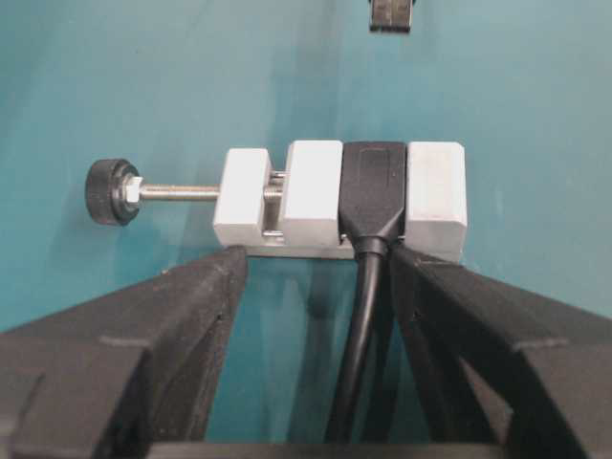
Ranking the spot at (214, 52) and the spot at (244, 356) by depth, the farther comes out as the spot at (214, 52).
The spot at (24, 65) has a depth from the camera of 207 mm.
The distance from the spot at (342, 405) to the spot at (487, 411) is 46 mm.
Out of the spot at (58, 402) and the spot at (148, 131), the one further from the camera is the spot at (148, 131).
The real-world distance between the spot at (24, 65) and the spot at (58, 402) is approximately 176 mm.
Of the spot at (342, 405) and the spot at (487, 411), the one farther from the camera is the spot at (342, 405).
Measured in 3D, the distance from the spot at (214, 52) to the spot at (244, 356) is 105 mm.
